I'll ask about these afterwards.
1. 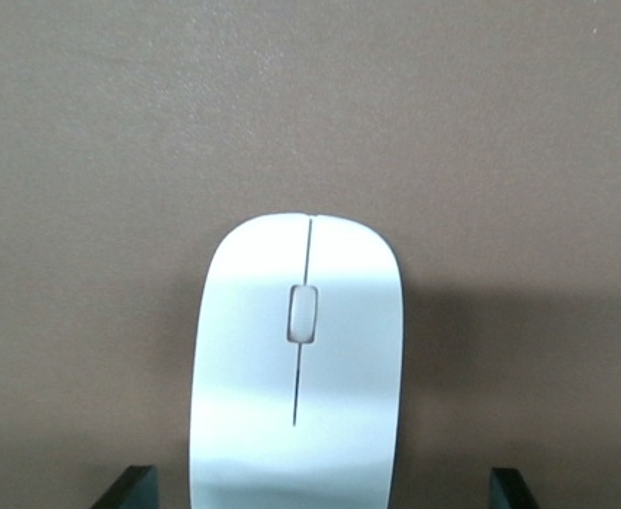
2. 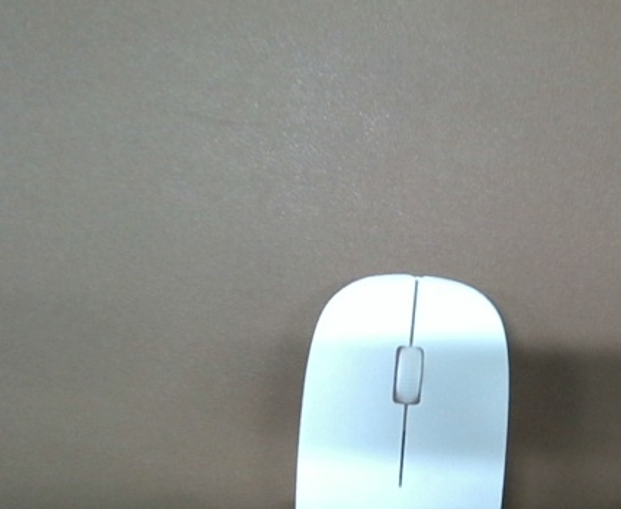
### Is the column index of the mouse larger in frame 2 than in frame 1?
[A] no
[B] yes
[B]

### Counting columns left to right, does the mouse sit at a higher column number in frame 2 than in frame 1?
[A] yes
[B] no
[A]

